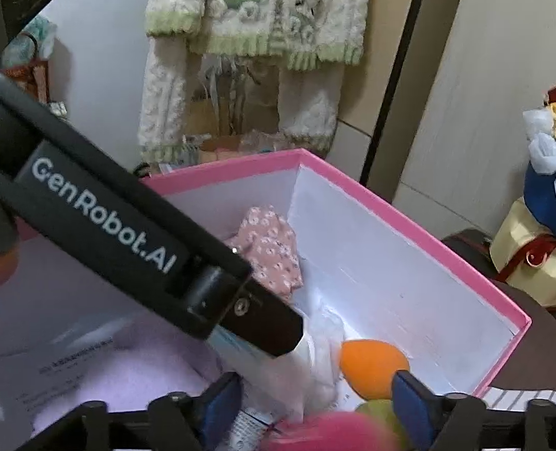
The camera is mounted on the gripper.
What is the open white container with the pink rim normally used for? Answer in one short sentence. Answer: It is normally used for storing and holding things.
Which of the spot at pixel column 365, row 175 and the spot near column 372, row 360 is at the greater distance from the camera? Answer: the spot at pixel column 365, row 175
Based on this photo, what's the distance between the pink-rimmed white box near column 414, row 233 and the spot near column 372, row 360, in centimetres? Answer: 8.5cm
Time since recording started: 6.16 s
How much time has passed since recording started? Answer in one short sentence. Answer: 6.16 s have passed since recording started.
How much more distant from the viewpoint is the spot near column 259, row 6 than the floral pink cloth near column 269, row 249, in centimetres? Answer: 52.2cm
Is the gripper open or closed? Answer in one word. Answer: Open
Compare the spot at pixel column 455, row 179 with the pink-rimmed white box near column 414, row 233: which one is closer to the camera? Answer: the pink-rimmed white box near column 414, row 233
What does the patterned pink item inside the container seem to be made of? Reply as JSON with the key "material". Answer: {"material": "fabric"}
